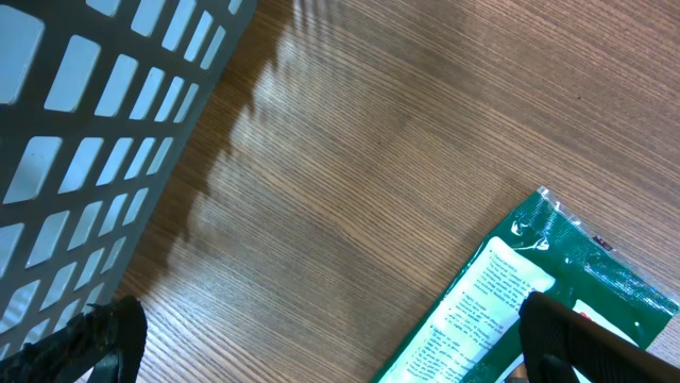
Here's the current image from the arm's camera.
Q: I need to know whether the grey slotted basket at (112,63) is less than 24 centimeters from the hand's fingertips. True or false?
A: true
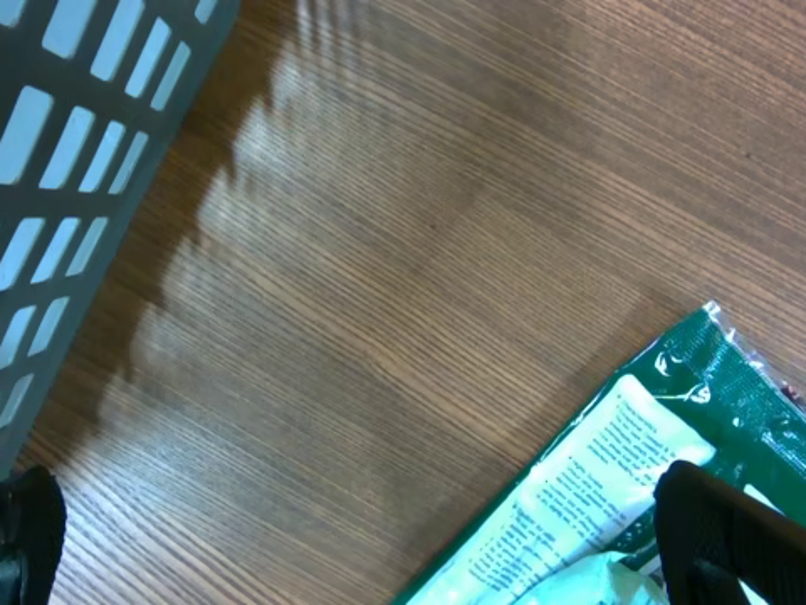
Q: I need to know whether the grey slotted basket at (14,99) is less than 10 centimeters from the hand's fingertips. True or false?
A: false
